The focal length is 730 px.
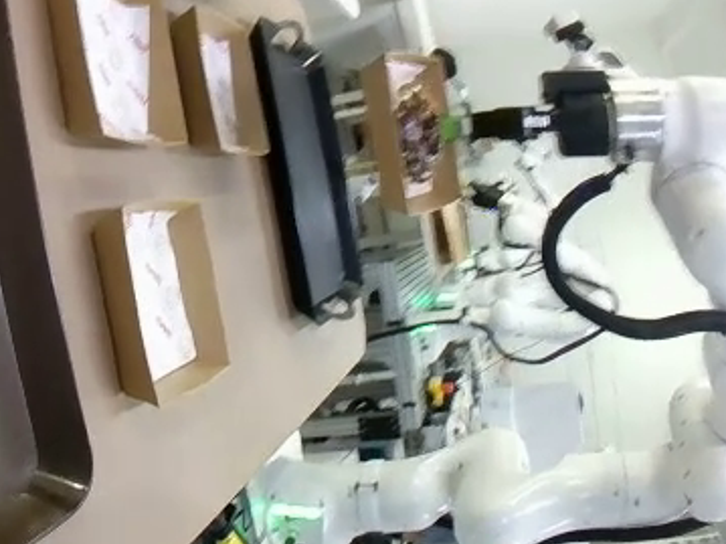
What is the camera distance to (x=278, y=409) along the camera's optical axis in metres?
0.785

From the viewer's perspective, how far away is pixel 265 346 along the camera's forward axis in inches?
30.51

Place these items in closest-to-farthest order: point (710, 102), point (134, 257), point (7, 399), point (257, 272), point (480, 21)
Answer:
1. point (7, 399)
2. point (134, 257)
3. point (710, 102)
4. point (257, 272)
5. point (480, 21)

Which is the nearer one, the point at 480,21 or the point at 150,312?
the point at 150,312

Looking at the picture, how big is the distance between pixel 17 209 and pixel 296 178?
577 mm

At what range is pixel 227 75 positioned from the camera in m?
0.763

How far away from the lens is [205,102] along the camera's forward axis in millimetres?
660

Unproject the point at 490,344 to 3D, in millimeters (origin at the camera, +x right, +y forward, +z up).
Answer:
(493, 2782, -271)

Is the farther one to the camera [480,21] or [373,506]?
[480,21]

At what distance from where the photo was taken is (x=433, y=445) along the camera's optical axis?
8.843 ft

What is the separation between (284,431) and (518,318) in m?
1.979

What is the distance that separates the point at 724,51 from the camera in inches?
146.44

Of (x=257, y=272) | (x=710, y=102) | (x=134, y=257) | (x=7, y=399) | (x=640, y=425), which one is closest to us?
(x=7, y=399)

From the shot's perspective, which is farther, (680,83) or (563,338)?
(563,338)

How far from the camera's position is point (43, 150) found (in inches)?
17.37

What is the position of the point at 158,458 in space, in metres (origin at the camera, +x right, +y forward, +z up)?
(-0.153, 0.525, -0.140)

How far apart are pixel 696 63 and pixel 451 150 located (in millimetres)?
4188

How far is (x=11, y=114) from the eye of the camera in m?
0.376

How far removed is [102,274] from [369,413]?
7.336 ft

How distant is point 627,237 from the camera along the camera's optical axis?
13.950 ft

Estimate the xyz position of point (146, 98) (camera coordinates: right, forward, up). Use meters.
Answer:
(-0.174, 0.577, 0.147)

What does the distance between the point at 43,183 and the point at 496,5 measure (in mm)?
4394

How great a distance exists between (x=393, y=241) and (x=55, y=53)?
89.46 inches
